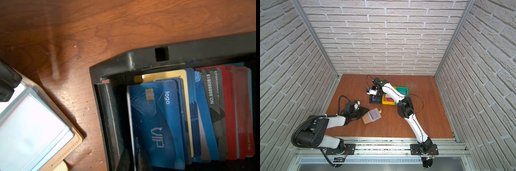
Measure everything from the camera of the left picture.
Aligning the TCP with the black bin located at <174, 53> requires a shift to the right.
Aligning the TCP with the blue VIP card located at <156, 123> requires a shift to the right.
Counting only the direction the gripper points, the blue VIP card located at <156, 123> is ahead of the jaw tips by 3.4 centimeters.
